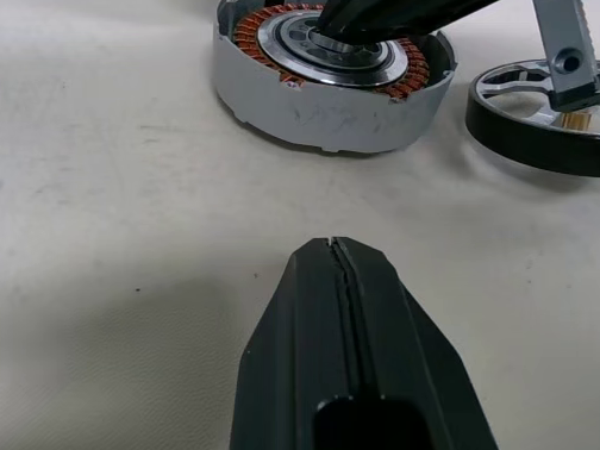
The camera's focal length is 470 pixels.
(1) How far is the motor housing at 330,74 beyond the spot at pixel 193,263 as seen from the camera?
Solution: 4 centimeters
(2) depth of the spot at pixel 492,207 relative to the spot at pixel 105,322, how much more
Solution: 5 centimeters
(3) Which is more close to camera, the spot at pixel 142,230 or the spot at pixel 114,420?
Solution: the spot at pixel 114,420
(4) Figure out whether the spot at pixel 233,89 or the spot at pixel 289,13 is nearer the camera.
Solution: the spot at pixel 233,89
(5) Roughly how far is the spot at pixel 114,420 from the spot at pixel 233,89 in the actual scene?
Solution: 12 centimeters
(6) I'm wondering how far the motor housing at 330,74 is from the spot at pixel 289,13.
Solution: 5 centimeters
